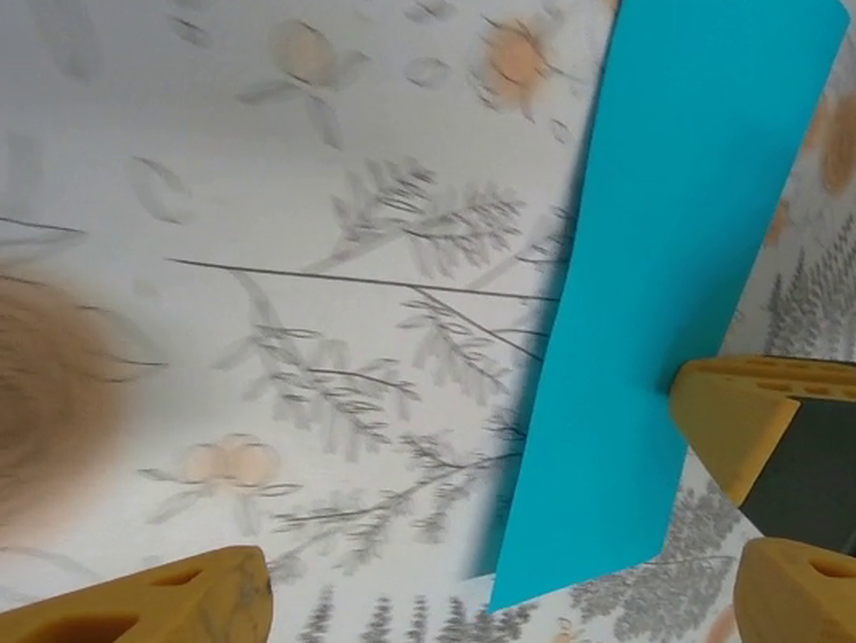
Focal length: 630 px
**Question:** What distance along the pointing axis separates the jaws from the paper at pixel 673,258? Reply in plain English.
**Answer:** 0.12 metres in the pointing direction.

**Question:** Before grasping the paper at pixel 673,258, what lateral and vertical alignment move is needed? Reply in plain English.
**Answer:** Roughly 0.05 metres to the right and 0.01 metres up.

